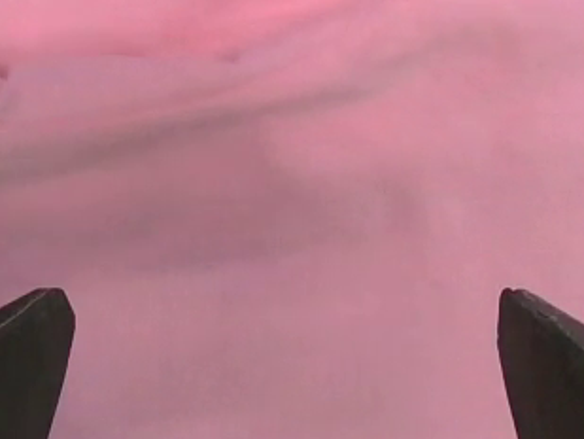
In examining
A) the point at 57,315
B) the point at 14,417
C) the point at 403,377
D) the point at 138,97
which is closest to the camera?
the point at 14,417

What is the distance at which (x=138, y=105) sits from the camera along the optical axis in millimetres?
219

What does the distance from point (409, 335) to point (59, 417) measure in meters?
0.111

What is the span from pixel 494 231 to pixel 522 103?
42 mm

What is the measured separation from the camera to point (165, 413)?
233 mm

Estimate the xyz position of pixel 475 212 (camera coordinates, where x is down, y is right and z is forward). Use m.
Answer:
(-0.002, 0.059, 0.233)

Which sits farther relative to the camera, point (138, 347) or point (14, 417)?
point (138, 347)

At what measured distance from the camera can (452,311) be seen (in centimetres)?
23.7

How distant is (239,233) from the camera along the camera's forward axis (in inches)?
8.94

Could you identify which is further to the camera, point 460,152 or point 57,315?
point 460,152

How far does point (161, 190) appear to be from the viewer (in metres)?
0.223

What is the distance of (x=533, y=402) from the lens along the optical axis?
0.123 metres

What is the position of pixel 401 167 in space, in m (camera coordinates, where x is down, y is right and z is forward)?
(-0.016, 0.034, 0.229)

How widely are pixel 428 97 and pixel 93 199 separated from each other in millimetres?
106

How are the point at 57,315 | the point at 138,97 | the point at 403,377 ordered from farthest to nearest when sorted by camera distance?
the point at 403,377 → the point at 138,97 → the point at 57,315

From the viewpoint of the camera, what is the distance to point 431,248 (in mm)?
234

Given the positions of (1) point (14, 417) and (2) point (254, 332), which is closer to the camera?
(1) point (14, 417)

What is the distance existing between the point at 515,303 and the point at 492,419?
12.3 cm

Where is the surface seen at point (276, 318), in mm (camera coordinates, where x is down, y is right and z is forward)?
(31, -5, 232)

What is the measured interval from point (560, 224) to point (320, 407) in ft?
0.320

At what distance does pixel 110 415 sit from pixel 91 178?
0.073 m

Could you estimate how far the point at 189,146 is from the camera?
0.222m

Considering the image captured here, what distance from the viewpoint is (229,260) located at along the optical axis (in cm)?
22.8
